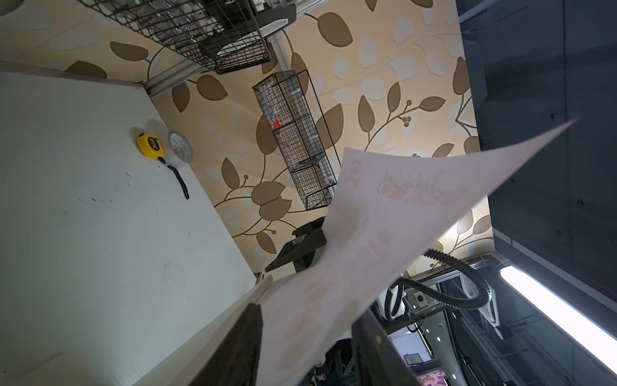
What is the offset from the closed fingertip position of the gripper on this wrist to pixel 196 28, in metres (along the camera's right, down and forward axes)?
(-0.108, -0.199, 0.112)

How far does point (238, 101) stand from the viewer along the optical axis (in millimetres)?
716

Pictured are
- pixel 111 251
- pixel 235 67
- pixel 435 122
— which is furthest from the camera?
pixel 435 122

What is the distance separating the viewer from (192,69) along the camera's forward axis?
0.666m

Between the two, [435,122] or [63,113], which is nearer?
[63,113]

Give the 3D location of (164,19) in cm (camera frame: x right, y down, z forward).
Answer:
(-11.7, -13.2, 17.5)

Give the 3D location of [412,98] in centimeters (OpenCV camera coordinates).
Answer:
(34.5, -28.9, 70.7)

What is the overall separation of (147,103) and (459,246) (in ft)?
3.954

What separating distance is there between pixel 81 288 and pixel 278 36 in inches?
27.77

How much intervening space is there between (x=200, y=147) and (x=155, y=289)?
0.464 metres

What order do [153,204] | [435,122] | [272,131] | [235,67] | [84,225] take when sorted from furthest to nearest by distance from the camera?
[435,122]
[272,131]
[153,204]
[84,225]
[235,67]

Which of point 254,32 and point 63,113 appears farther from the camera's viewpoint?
point 63,113

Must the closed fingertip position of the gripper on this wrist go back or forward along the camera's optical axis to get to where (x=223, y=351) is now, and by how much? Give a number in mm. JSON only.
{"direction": "back", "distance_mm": 29}

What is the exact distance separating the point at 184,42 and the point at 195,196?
1.741 feet

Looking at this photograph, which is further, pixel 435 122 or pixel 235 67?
pixel 435 122

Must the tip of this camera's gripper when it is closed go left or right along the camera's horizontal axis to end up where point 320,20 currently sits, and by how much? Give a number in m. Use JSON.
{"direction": "right", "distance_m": 0.036}

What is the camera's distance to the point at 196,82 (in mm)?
696

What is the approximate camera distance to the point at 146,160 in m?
0.541

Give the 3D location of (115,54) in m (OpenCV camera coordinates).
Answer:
(-0.426, -0.286, 0.475)

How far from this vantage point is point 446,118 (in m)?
0.725

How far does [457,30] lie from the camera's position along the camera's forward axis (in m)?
0.648

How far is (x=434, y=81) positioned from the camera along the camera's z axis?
691 millimetres

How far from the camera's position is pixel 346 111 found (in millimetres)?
719

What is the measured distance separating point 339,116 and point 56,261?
0.712 meters

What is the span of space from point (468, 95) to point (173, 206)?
953 mm

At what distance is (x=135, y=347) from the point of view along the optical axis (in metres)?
0.371

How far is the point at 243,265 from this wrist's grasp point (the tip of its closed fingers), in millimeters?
759
